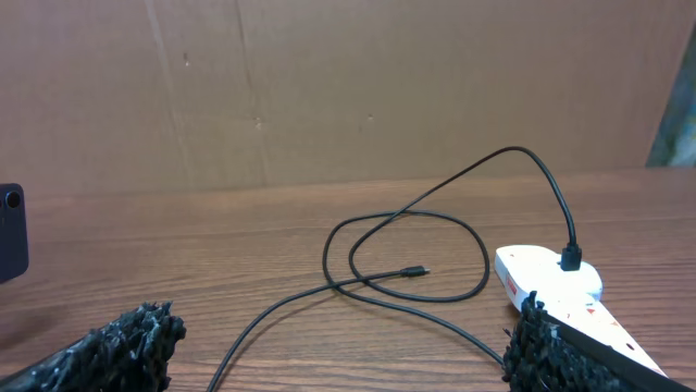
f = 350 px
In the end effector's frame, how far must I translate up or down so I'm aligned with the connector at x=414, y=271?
The gripper's vertical error to the connector at x=414, y=271, expressed in its own frame, is 168 millimeters down.

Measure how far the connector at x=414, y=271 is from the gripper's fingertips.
Distance from the claw tips to the connector at x=414, y=271 is estimated at 309 millimeters.

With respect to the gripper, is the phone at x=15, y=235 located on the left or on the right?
The lateral correction needed for the phone at x=15, y=235 is to the left.

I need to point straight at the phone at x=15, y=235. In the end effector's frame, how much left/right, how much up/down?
The sideways and vertical offset from the gripper's axis to the phone at x=15, y=235 is 259 millimeters left and 72 millimeters down.

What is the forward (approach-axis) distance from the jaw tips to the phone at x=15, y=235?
The approach-axis offset between the TCP and the phone at x=15, y=235 is 162 millimeters.

